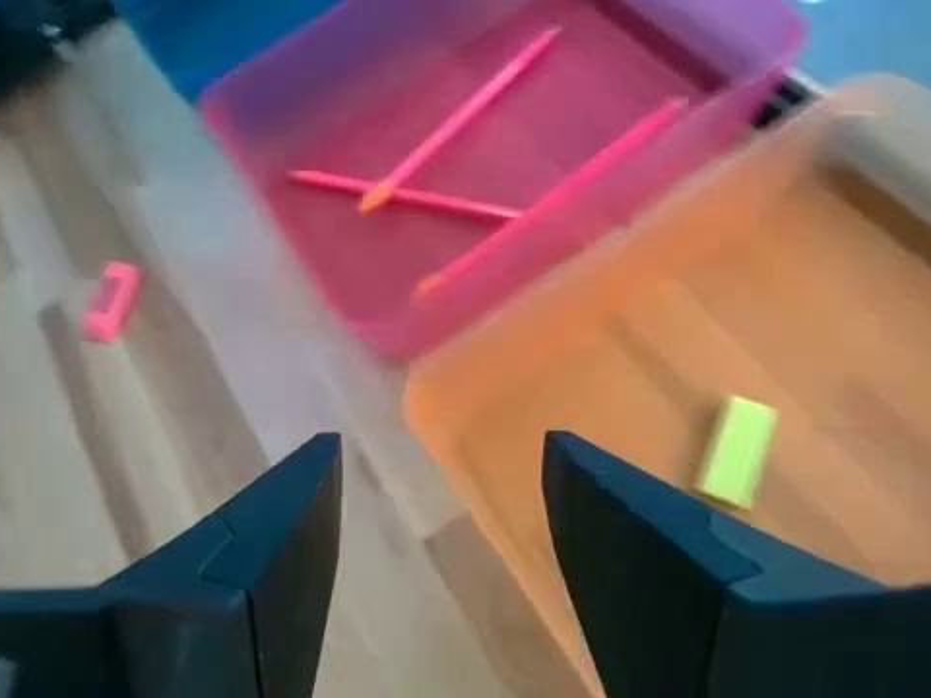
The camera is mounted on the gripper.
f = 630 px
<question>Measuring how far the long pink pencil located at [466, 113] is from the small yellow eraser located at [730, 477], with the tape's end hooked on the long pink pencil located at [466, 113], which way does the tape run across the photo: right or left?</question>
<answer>right</answer>
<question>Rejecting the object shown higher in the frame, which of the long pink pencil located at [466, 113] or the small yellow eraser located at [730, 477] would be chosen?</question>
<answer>the small yellow eraser</answer>
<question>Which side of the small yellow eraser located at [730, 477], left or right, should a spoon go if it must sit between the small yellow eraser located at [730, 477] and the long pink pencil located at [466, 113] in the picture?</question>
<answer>left</answer>
